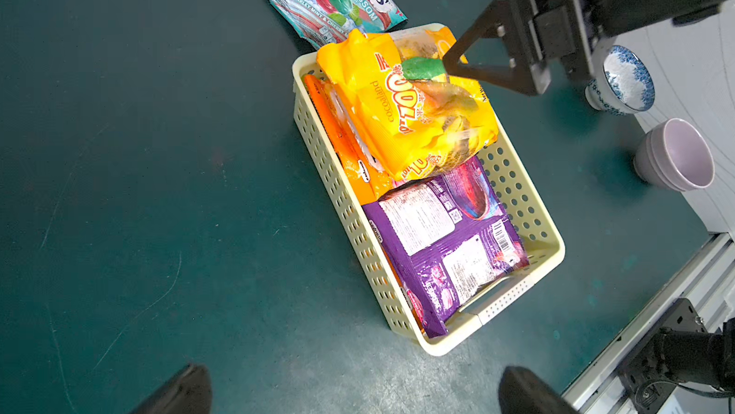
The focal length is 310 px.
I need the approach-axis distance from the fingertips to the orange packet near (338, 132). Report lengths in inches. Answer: 9.4 in.
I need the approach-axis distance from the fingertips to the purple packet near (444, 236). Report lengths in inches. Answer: 8.0 in.
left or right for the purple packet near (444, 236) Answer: Right.
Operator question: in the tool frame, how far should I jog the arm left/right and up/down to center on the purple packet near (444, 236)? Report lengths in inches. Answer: Right: 3.5 in, down: 3.0 in.
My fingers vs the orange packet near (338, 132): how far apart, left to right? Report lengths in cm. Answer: Left: 1.7 cm.
